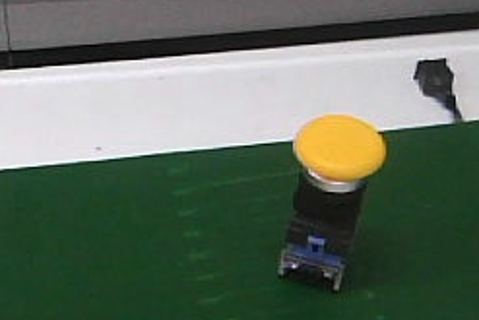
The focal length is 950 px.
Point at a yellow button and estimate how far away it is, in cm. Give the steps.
Pixel: (338, 146)
Edge pixels: (295, 148), (384, 148)
Size in pixels = 384 - 295 = 89 px
True size: about 3.5 cm
Depth = focal length * true size / size in pixels = 950 * 3.5 / 89 = 37.4 cm
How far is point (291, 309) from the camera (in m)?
0.429
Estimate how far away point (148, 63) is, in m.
0.668
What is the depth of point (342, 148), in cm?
38.1
